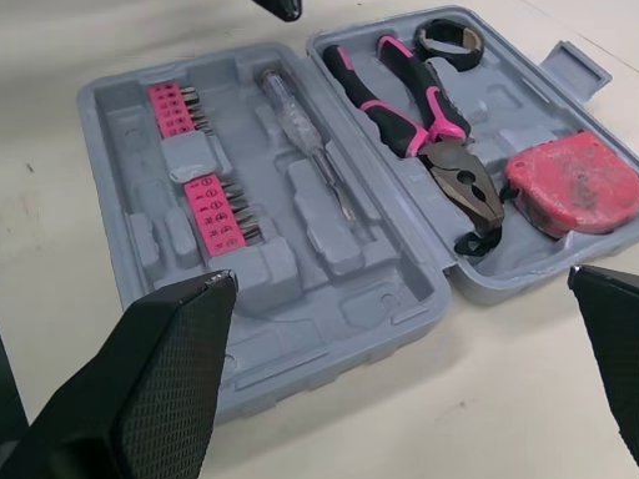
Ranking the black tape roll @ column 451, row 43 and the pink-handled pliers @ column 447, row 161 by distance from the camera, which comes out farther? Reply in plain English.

Comparing the pink-handled pliers @ column 447, row 161 and the black tape roll @ column 451, row 43, the more distant object is the black tape roll.

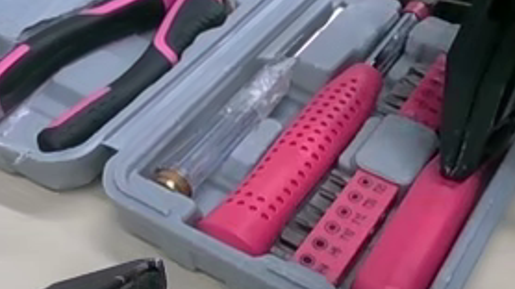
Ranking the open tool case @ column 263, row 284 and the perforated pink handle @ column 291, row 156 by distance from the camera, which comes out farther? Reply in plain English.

Comparing the perforated pink handle @ column 291, row 156 and the open tool case @ column 263, row 284, the more distant object is the perforated pink handle.

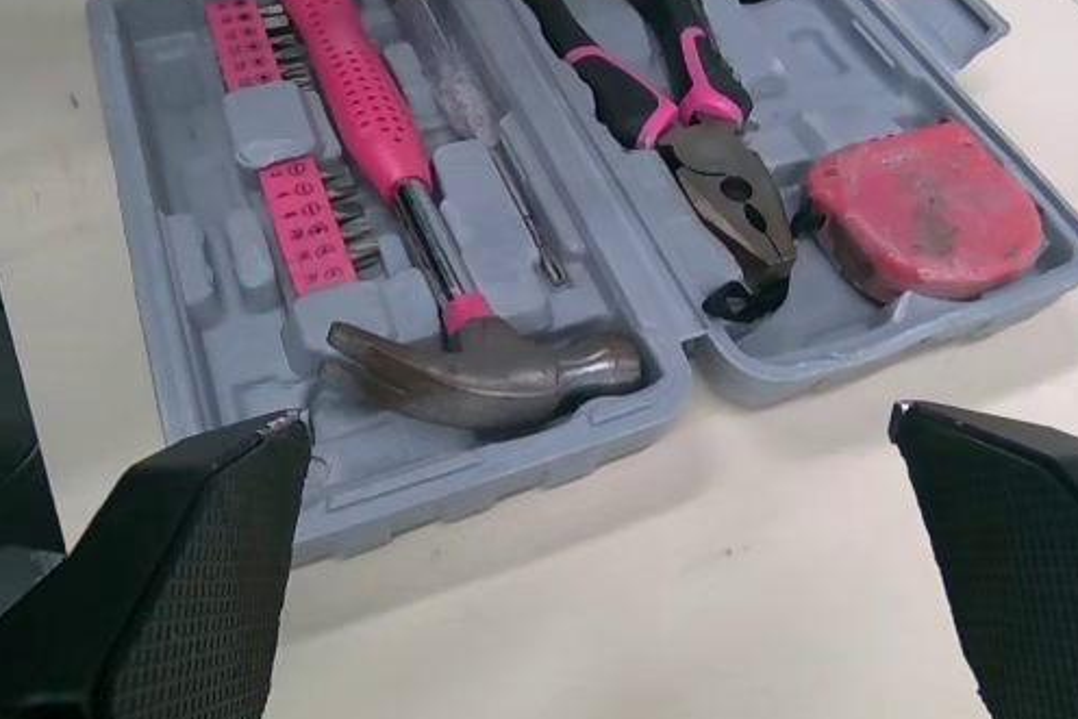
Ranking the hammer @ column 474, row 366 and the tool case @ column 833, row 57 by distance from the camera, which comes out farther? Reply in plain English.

Comparing the tool case @ column 833, row 57 and the hammer @ column 474, row 366, the more distant object is the tool case.

